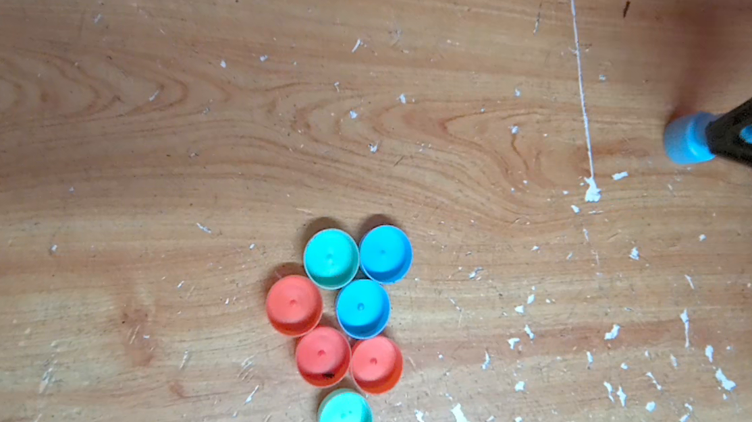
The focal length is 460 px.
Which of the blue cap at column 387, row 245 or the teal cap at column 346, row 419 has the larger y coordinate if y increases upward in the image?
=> The blue cap.
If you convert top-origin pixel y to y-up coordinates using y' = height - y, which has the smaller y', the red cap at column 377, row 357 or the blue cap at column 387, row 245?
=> The red cap.
